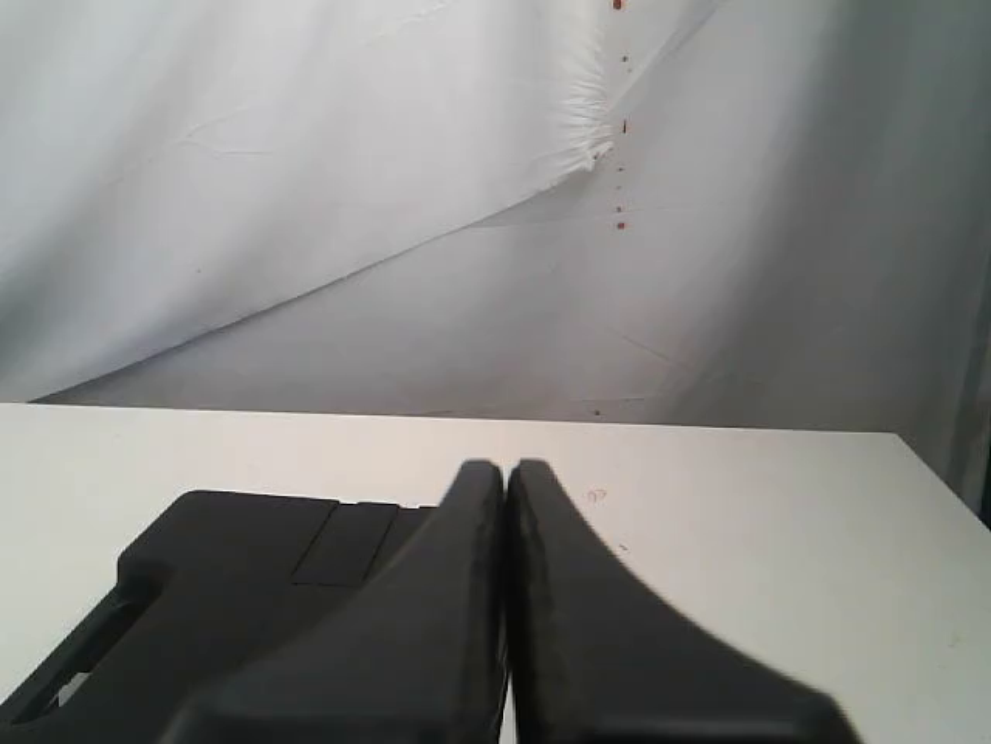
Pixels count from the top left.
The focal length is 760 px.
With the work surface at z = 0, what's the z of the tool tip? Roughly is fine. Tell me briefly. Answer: The drop is 9 inches.
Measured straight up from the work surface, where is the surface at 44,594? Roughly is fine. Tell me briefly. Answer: Its height is 0 inches.
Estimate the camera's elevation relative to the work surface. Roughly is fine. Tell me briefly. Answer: It's 12 inches up.
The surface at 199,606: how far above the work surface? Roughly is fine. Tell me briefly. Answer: It's 2 inches up.
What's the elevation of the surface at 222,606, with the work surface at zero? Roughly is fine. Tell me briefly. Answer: Its height is 2 inches.
